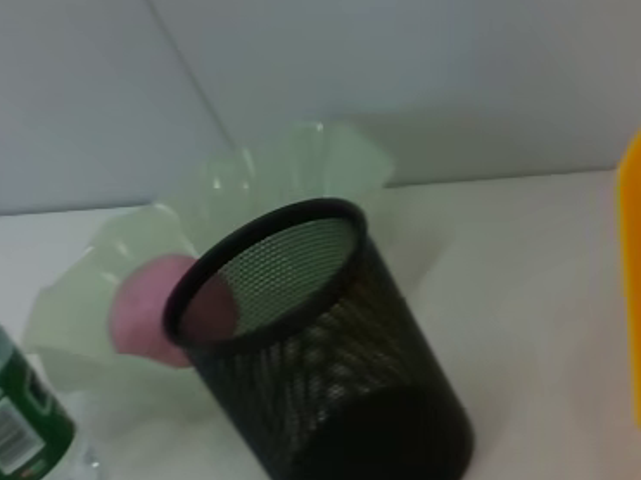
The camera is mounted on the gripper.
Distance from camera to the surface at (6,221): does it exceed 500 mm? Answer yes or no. Yes
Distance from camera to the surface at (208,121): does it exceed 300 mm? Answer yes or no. Yes
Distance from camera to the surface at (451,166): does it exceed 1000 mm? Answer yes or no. No
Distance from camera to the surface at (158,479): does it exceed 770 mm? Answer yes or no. No
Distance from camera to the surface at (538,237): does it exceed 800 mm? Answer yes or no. No
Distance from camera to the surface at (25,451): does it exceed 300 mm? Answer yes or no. Yes
